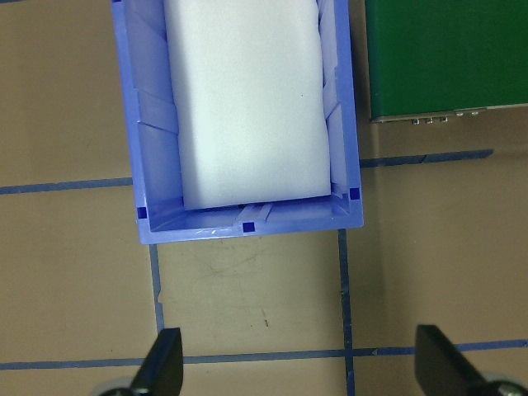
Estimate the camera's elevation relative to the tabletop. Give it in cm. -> 46.8
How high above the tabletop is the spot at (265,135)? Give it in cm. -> 3.5
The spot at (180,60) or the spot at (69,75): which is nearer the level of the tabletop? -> spot at (69,75)
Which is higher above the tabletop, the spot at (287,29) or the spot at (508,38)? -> spot at (508,38)
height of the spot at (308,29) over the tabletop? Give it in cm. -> 3.4
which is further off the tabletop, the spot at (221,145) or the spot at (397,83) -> spot at (397,83)
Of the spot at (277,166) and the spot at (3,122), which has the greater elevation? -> spot at (277,166)
